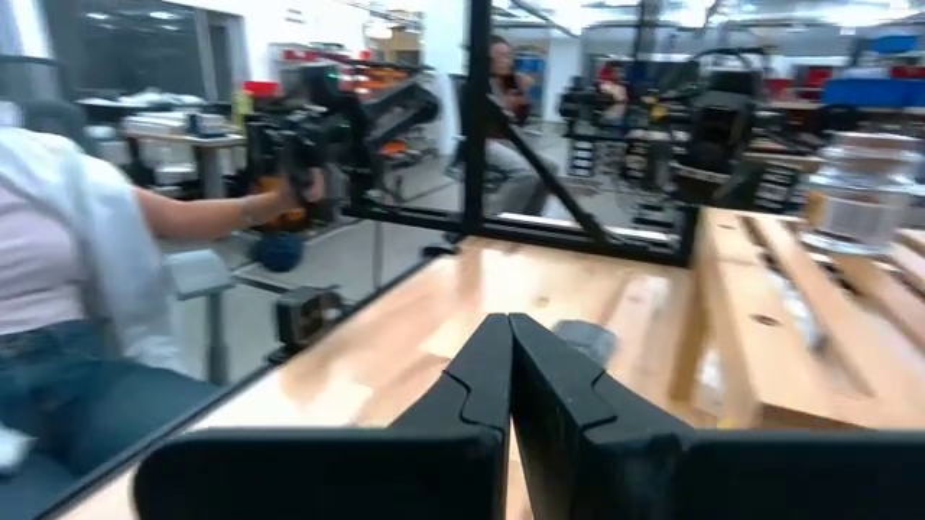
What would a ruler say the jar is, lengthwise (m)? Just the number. 0.061
